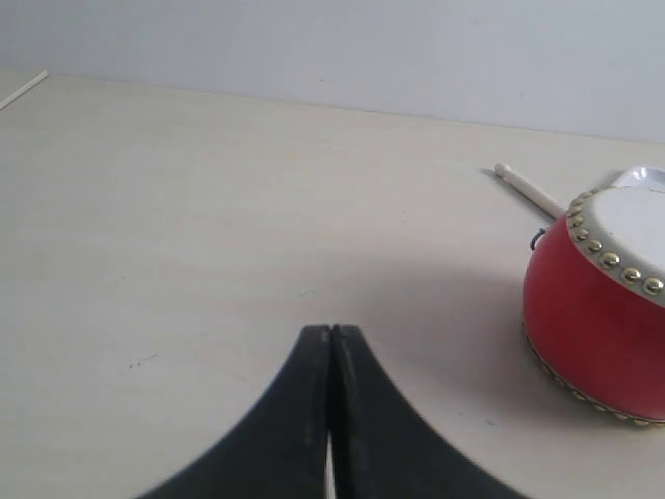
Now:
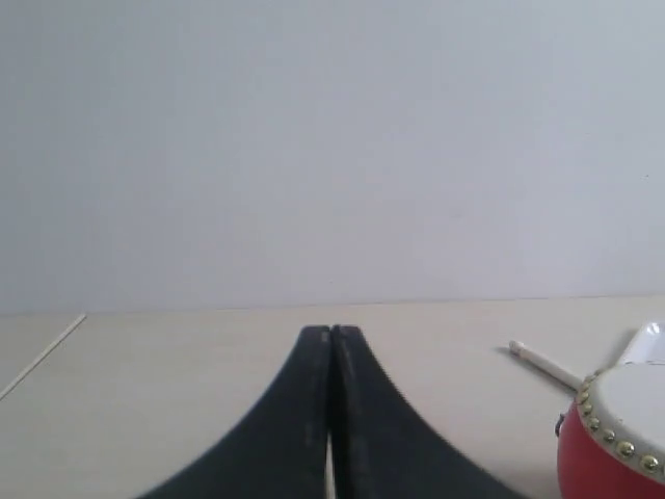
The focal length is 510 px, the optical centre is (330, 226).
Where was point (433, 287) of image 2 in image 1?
[429, 102]
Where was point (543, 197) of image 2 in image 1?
[573, 14]
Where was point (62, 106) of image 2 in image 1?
out of view
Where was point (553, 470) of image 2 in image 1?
[520, 280]
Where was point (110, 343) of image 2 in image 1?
[77, 106]
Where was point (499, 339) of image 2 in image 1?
[486, 161]
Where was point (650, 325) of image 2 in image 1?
[638, 169]
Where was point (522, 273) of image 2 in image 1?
[524, 100]
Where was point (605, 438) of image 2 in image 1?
[590, 248]
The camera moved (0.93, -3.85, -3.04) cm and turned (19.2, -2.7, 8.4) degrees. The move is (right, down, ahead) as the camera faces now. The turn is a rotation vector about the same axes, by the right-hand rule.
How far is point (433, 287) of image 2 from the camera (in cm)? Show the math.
In image 1: (429, 102)
Lens distortion: small
Without the rotation = (429, 102) rotated by (-19.2, 2.7, -8.4) degrees = (445, 260)
Parallax in y = 260 - 287 = -27 px
Pixels from centre = 260 - 226 = 34 px
Depth = (focal length * move down - pixels from centre * move ahead) / parallax = (510 * (-3.85) - 34 * (-3.04)) / (-27) = (-1963.5 - (-103.36)) / (-27) = -1860.14 / (-27) = 68.9 cm
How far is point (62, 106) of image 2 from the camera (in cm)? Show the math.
In image 1: out of view, so can't triangulate
Estimated depth ~ 63.4 cm
